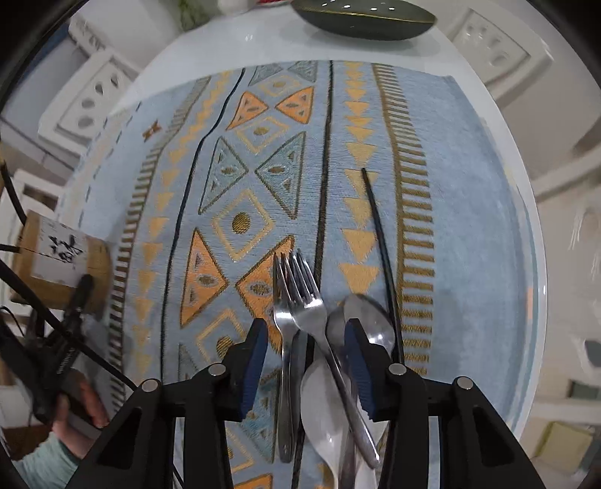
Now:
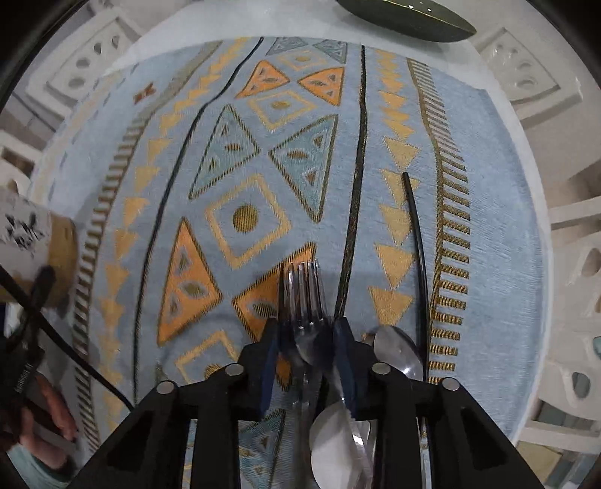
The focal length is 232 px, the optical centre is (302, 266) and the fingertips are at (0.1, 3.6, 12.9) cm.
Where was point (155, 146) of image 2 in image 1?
[167, 175]
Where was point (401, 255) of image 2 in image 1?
[365, 235]
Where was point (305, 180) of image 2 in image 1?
[283, 188]
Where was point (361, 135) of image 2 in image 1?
[326, 145]
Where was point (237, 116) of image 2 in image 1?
[229, 145]
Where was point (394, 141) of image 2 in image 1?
[354, 144]
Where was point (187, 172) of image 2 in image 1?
[195, 193]
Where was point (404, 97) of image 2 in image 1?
[367, 102]
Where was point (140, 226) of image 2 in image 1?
[163, 238]
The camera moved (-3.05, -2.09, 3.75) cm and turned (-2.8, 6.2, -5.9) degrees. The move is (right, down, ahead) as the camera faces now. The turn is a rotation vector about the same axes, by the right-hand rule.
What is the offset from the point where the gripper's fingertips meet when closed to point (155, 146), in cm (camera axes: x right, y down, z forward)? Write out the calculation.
Match in image 1: (167, 175)
Lens distortion: too large to triangulate
Estimated depth ≈ 15.1 cm
Right of the camera ≈ -12.7 cm
Down from the camera ≈ -10.4 cm
Offset = (right, down, depth) − fingertips = (-12.7, -10.4, 15.1) − (0.1, 3.6, 12.9) = (-12.8, -14.0, 2.2) cm
Is that point where the fingertips would close? no
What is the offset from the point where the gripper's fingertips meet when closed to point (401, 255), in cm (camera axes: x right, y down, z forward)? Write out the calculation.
Match in image 1: (365, 235)
Lens distortion: small
Without the rotation = (365, 235) rotated by (2.8, -6.2, 5.9) degrees = (342, 230)
Parallax in x = 342 − 401 = -59 px
Pixels from centre = 342 − 302 = 40 px
Depth = (focal length × move right − pixels from centre × move ahead) / parallax = (232 × (-3.05) − 40 × 3.75) / (-59) = (-707.6 − 150) / (-59) = -857.6 / (-59) = 14.5 cm
Right of the camera ≈ 6.7 cm
Down from the camera ≈ -0.7 cm
Offset = (right, down, depth) − fingertips = (6.7, -0.7, 14.5) − (0.1, 3.6, 12.9) = (6.6, -4.3, 1.6) cm
Is that point where the fingertips would close? no
